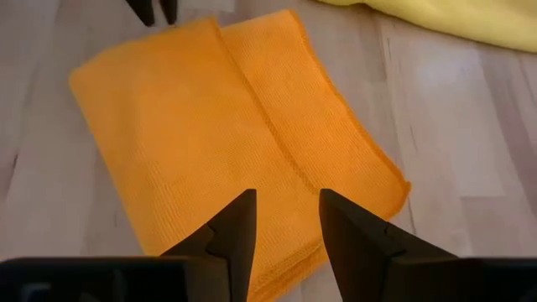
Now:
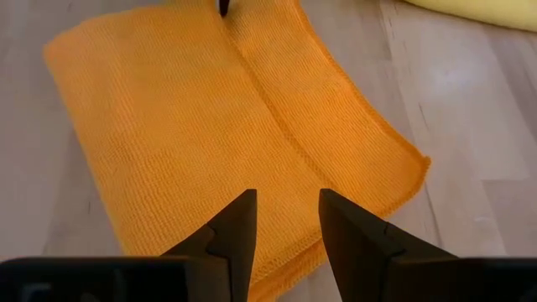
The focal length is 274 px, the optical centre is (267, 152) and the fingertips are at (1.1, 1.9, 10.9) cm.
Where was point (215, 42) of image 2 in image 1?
[222, 67]
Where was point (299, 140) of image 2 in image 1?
[298, 161]
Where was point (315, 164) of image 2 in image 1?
[312, 183]
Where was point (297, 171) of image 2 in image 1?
[295, 190]
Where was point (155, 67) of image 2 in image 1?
[170, 92]
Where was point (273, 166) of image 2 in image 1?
[274, 184]
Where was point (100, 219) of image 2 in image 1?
[125, 229]
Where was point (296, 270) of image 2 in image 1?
[292, 276]
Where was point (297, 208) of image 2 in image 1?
[295, 223]
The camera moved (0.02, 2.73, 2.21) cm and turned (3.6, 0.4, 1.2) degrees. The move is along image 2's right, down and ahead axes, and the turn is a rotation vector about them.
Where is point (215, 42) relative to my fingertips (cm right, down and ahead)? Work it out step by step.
Match in image 1: (222, 67)
Lens distortion: small
Without the rotation = (222, 67) rotated by (-3.6, -0.4, -1.2) degrees = (219, 86)
Parallax in y = 86 - 42 = 44 px
Pixels from centre = 86 - 152 = -66 px
Depth = (focal length · move down - pixels from centre · move ahead) / parallax = (274 · 2.73 - (-66) · 2.21) / 44 = (748.02 - (-145.86)) / 44 = 893.88 / 44 = 20.3 cm
Right of the camera = (x - centre x) · depth / focal length = (215 - 267) · 20.3 / 274 = -3.9 cm
Down from the camera = (y - centre y) · depth / focal length = (42 - 152) · 20.3 / 274 = -8.1 cm
From the fingertips = (right, down, depth) - fingertips = (-3.9, -8.1, 20.3) - (1.1, 1.9, 10.9) = (-5.0, -10.0, 9.4) cm
Is that point where the fingertips would close? no
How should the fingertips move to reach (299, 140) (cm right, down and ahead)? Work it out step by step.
Match in image 1: (298, 161)
Lens distortion: small
Without the rotation = (298, 161) rotated by (-3.6, -0.4, -1.2) degrees = (297, 178)
Parallax in y = 178 - 140 = 38 px
Pixels from centre = 178 - 152 = 26 px
Depth = (focal length · move down - pixels from centre · move ahead) / parallax = (274 · 2.73 - 26 · 2.21) / 38 = (748.02 - 57.46) / 38 = 690.56 / 38 = 18.2 cm
Right of the camera = (x - centre x) · depth / focal length = (299 - 267) · 18.2 / 274 = 2.1 cm
Down from the camera = (y - centre y) · depth / focal length = (140 - 152) · 18.2 / 274 = -0.8 cm
From the fingertips = (right, down, depth) - fingertips = (2.1, -0.8, 18.2) - (1.1, 1.9, 10.9) = (1.0, -2.7, 7.3) cm
Is that point where the fingertips would close? no
